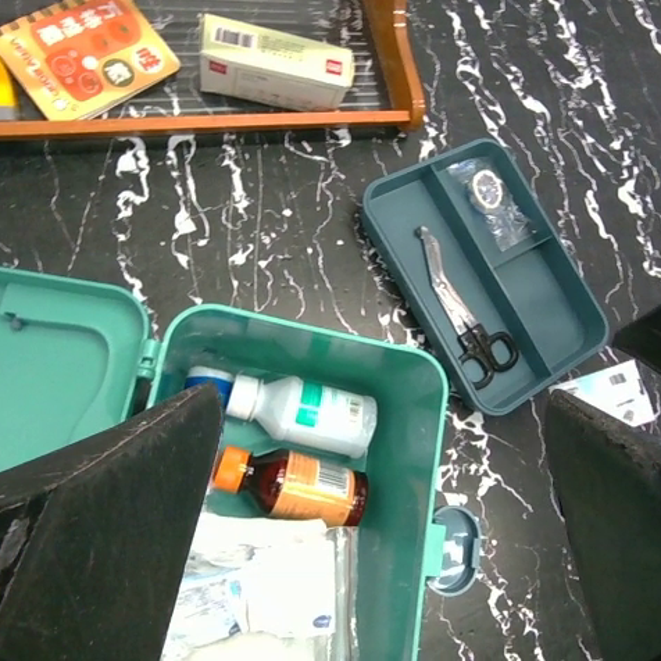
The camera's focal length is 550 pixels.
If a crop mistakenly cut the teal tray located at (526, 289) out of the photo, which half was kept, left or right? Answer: left
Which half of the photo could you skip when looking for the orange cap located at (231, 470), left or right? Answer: right
